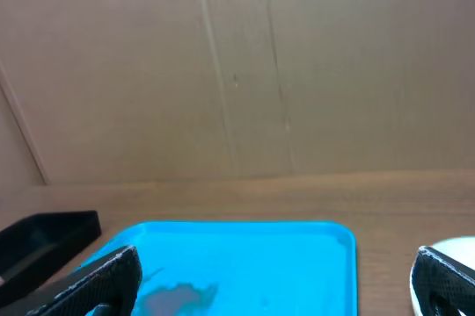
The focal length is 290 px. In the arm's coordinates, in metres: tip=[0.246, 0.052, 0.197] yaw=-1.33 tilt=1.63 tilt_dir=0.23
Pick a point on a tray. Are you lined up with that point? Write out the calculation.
Tray: pixel (345, 235)
Going straight down, the gripper lands: below the image
Offset right in the image ≈ 0.067 m
Offset up in the image ≈ 0.269 m
Image right, in the arm's axes = (cos(yaw), sin(yaw)) = (cos(-1.33), sin(-1.33)) = (0.238, -0.971)
Image up, in the arm's axes = (-sin(yaw), cos(yaw)) = (0.971, 0.238)
Move = offset right × image right + offset up × image up = 0.067 × (0.238, -0.971) + 0.269 × (0.971, 0.238) = (0.277, -0.001) m
New position = tip + move = (0.246, 0.052) + (0.277, -0.001) = (0.523, 0.051) m
Distance to move = √(0.277² + (-0.001)²) = 0.277 m
Lined up (within 0.02 m)? 0.277 ≥ 0.02, so no
